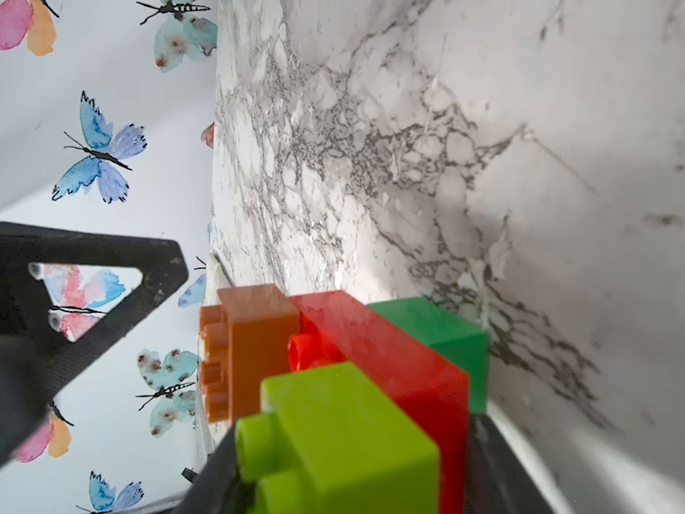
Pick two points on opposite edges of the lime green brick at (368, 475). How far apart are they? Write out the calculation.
Actual size ≈ 3.3 cm
Opposite edges: (240, 475), (438, 475)
Size in pixels = 438 − 240 = 198 px
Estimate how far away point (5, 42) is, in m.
0.55
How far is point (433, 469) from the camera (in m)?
0.07
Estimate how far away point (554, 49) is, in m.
0.09
